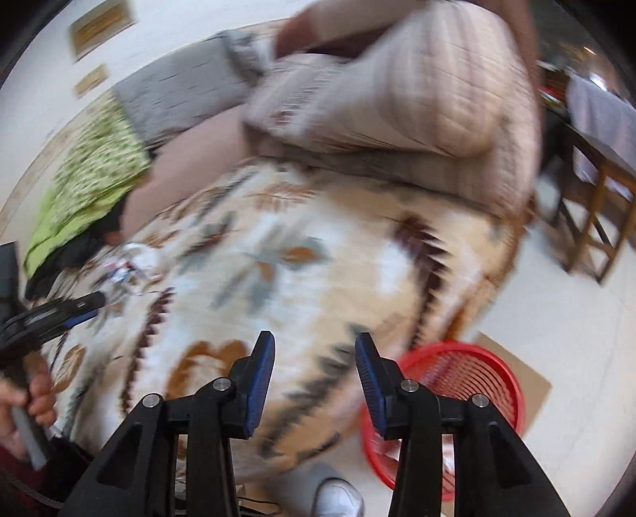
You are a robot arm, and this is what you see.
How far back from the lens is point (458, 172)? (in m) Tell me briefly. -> It's roughly 0.268 m from the lens.
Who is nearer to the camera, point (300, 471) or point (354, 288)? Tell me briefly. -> Point (354, 288).
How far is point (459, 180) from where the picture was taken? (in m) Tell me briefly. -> Looks like 0.273 m.
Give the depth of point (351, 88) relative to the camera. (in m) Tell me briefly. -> It's about 0.220 m away.
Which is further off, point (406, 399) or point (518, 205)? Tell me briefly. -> The more distant is point (518, 205).
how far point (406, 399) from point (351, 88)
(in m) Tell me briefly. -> I'd say 0.299 m.
